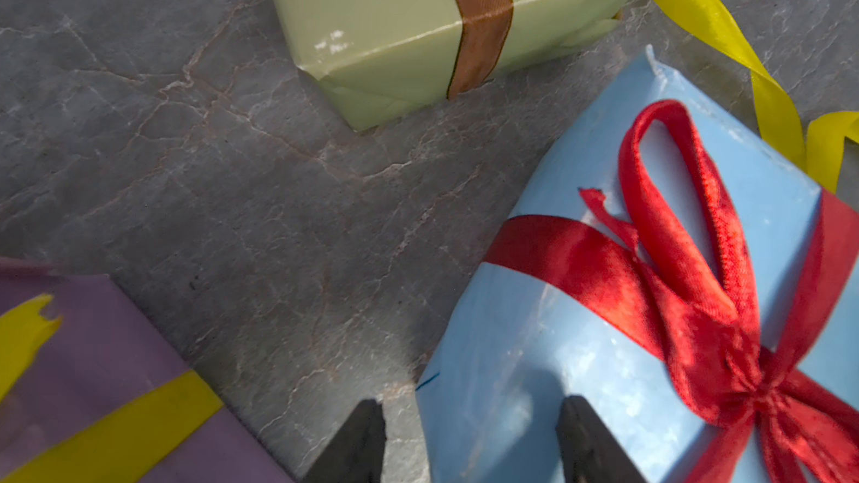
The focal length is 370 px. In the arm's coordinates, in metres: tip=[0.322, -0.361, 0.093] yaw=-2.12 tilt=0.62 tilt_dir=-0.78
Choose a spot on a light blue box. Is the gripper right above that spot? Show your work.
Light blue box: at (526, 348)
Spot straight below the gripper: (463, 420)
Offset right in the picture ≈ 0.013 m
Offset up in the picture ≈ 0.019 m
Picture right, in the arm's axes = (cos(yaw), sin(yaw)) = (cos(-2.12), sin(-2.12)) = (-0.522, -0.853)
Picture up, in the arm's axes = (-sin(yaw), cos(yaw)) = (0.853, -0.522)
Move = offset right · picture right + offset up · picture up = 0.013 · (-0.522, -0.853) + 0.019 · (0.853, -0.522) = (0.009, -0.021) m
New position = tip + move = (0.322, -0.361) + (0.009, -0.021) = (0.331, -0.382) m
Length of the move = √(0.009² + (-0.021)²) = 0.023 m
Lined up (within 0.02 m)? 0.023 ≥ 0.02, so no
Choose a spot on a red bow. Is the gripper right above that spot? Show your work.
Red bow: at (694, 318)
Spot straight below the gripper: (463, 420)
Offset right in the picture ≈ 0.054 m
Offset up in the picture ≈ 0.025 m
Picture right, in the arm's axes = (cos(yaw), sin(yaw)) = (cos(-2.12), sin(-2.12)) = (-0.522, -0.853)
Picture up, in the arm's axes = (-sin(yaw), cos(yaw)) = (0.853, -0.522)
Move = offset right · picture right + offset up · picture up = 0.054 · (-0.522, -0.853) + 0.025 · (0.853, -0.522) = (-0.007, -0.059) m
New position = tip + move = (0.322, -0.361) + (-0.007, -0.059) = (0.315, -0.420) m
Length of the move = √((-0.007)² + (-0.059)²) = 0.059 m
Lined up (within 0.02 m)? 0.059 ≥ 0.02, so no
